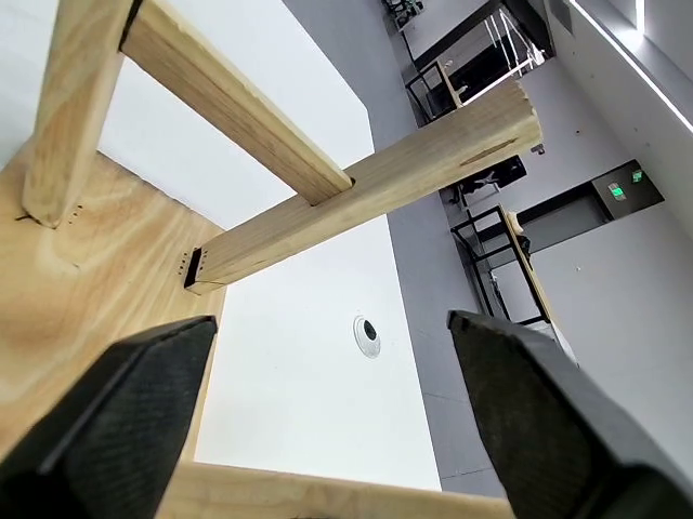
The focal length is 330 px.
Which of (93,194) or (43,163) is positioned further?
(93,194)

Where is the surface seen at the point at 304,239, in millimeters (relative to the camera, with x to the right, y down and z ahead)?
(-20, -28, 185)

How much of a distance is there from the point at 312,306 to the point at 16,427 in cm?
22.6

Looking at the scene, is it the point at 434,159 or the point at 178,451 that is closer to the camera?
the point at 178,451

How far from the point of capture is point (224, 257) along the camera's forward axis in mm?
210

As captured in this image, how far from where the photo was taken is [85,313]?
0.555 feet

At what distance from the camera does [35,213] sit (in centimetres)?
16.7

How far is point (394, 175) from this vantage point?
0.512 ft

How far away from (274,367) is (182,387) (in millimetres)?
186

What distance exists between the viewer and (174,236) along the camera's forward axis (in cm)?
22.9

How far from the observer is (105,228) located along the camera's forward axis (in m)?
0.195

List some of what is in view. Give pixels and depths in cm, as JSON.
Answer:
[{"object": "seat board", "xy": [76, 276], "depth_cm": 17.3}]

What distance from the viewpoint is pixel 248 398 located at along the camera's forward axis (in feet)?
0.770

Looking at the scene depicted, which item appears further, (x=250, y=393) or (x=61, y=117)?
(x=250, y=393)

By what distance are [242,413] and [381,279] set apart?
0.939ft

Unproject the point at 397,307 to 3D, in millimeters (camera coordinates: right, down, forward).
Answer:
(82, 27, 468)

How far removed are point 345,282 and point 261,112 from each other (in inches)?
10.52

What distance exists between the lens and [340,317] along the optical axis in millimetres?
359
